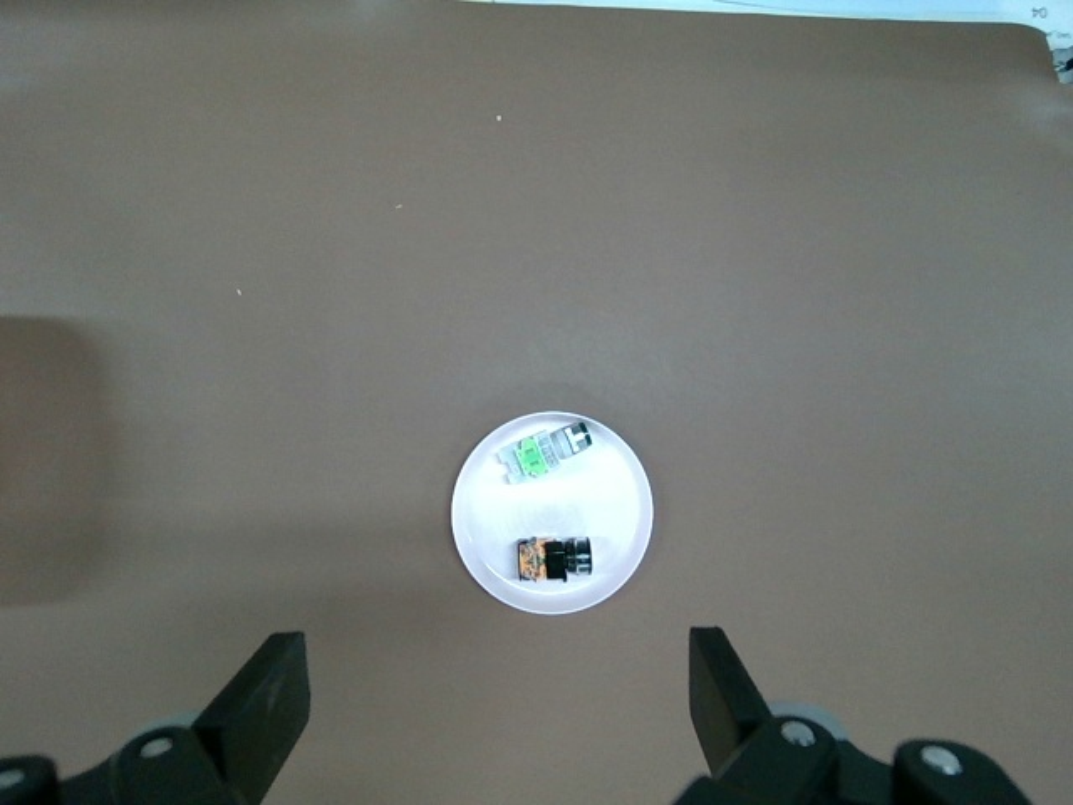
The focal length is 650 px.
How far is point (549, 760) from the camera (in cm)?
60.2
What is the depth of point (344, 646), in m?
0.593
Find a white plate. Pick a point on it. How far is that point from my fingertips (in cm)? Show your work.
Where the fingertips would meet: at (497, 641), depth ≈ 16.4 cm
White plate: at (619, 503), depth ≈ 61.3 cm
Ahead = object depth − fingertip depth = 61.3 − 16.4 = 44.9 cm
Right of the fingertips ≈ 8.5 cm
Down from the fingertips ≈ 3.3 cm
Total distance = √(ahead² + right² + down²) = √(44.9² + 8.5² + 3.3²) = 45.8 cm
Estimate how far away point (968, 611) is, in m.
0.634
